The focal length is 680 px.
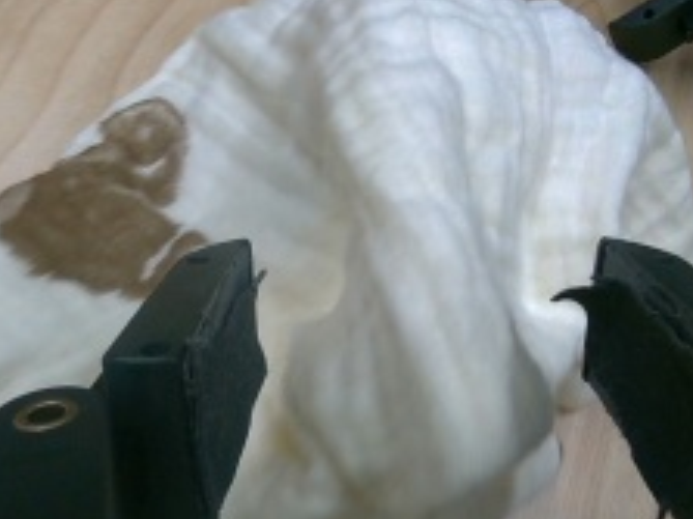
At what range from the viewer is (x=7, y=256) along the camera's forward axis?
124 millimetres

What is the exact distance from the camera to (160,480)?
0.073m

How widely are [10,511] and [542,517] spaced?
0.388 feet

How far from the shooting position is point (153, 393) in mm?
72

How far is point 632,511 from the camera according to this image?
5.85 inches

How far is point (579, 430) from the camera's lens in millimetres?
156

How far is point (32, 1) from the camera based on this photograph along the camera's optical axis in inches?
7.45

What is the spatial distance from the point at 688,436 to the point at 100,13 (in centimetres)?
18.2

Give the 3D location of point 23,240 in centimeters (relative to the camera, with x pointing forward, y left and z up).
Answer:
(12.6, 5.9, 0.3)

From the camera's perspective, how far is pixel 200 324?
7.9 centimetres

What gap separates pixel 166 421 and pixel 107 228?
6.7 centimetres

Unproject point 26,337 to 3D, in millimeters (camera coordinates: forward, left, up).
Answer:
(118, 55, -14)

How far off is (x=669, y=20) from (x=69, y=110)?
6.71 inches

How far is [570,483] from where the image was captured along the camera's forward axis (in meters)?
0.149

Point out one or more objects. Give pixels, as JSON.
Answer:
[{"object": "cloth", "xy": [417, 209]}]
